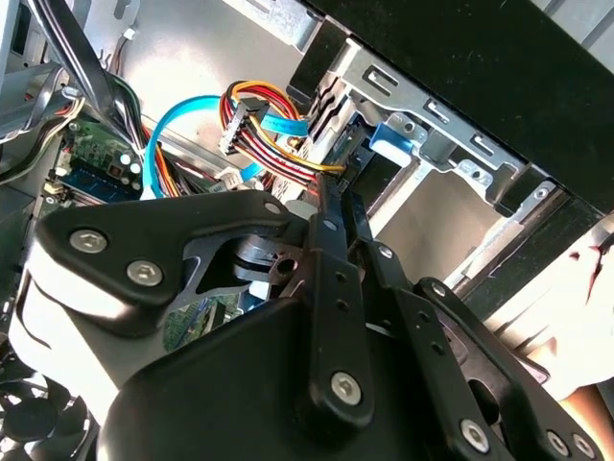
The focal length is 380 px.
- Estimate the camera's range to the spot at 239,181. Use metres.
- around 0.265 metres
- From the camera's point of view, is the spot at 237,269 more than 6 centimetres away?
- yes
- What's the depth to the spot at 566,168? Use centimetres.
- around 13.5 centimetres
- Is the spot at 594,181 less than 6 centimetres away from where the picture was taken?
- no
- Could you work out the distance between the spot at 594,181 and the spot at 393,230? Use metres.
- around 0.155 metres
